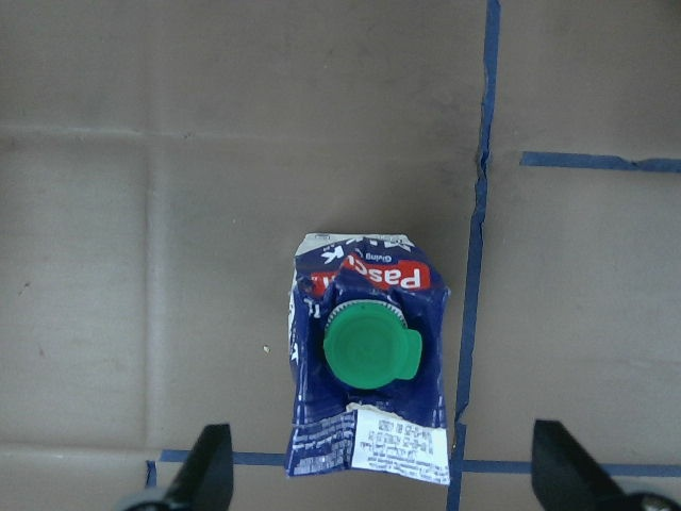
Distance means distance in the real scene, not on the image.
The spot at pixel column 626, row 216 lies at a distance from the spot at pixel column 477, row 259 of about 11 cm.
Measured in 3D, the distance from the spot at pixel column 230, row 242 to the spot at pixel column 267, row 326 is 7 cm.
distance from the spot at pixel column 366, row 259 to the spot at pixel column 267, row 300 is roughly 17 cm
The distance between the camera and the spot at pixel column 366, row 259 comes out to 21 cm.
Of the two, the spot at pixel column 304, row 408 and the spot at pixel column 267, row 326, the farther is the spot at pixel column 267, row 326.
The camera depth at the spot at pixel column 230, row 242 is 36 cm.
